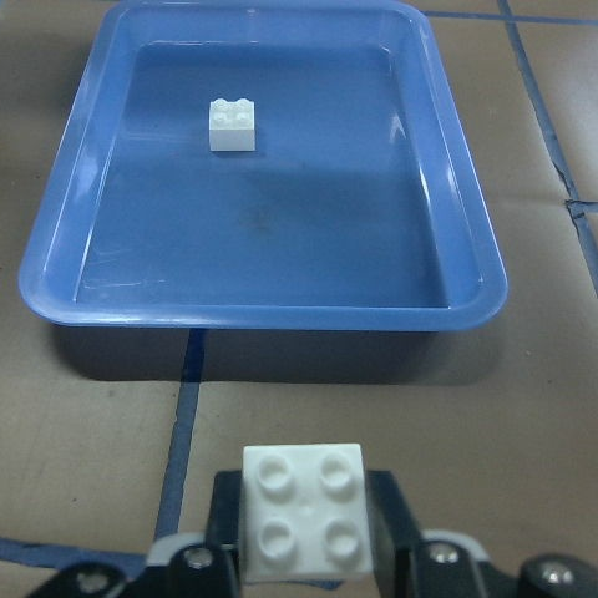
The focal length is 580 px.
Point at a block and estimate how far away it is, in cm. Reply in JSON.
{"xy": [232, 133], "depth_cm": 41.0}
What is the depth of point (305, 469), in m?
0.152
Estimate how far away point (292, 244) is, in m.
0.367
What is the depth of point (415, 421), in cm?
29.7
